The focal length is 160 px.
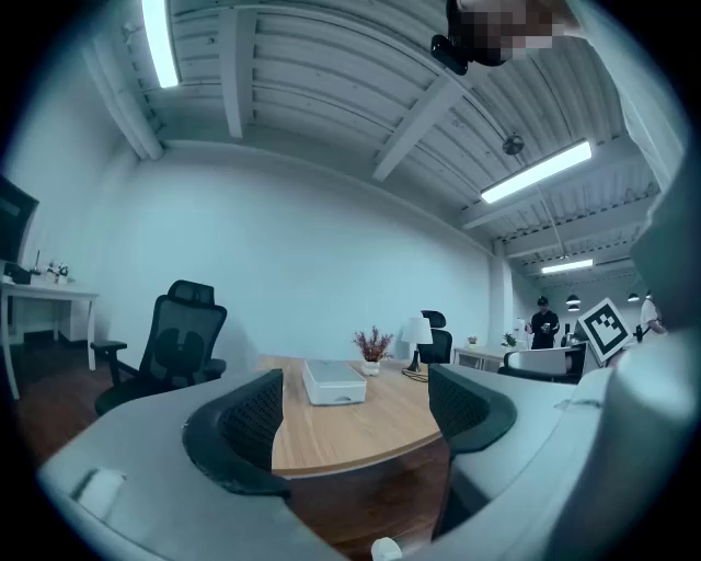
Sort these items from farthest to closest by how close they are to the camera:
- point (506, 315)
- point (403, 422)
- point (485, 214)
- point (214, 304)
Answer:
point (506, 315)
point (485, 214)
point (214, 304)
point (403, 422)

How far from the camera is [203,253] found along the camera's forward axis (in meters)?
1.173

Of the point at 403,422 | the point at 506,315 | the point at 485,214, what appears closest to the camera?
the point at 403,422

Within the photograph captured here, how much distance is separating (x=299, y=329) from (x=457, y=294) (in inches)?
86.07

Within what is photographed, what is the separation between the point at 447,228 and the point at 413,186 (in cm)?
82.7

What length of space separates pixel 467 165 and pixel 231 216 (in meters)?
2.633

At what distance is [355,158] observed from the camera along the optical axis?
169.4cm

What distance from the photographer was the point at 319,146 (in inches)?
60.97

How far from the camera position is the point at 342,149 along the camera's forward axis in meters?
1.649

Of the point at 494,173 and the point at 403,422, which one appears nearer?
the point at 403,422

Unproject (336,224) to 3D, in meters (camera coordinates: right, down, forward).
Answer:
(-0.191, -0.605, 1.656)

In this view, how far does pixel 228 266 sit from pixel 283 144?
1422mm

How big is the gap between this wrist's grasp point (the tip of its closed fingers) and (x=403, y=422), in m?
0.514

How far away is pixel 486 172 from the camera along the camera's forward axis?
1.486 meters

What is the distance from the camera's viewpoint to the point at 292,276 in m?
1.455

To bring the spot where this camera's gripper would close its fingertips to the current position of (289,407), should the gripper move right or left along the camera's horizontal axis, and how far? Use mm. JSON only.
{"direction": "left", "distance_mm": 216}

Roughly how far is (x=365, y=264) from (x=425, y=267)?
33.80 inches

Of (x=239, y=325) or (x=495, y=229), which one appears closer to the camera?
(x=239, y=325)

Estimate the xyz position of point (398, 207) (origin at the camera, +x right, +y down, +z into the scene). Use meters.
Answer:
(0.554, -0.962, 1.989)

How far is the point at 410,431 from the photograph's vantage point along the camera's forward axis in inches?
14.49

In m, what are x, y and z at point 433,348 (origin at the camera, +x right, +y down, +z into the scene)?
(0.742, 0.638, 1.426)

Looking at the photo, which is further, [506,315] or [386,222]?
[506,315]

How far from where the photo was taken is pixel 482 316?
2442 millimetres

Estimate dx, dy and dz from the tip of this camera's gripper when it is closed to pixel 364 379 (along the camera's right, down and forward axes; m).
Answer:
(0.025, 0.307, 0.447)

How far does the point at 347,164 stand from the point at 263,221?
1122 millimetres

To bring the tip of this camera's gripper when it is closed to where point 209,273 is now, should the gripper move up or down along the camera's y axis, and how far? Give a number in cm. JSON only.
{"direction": "up", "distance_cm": 13.1}

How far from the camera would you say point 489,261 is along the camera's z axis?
9.011 ft
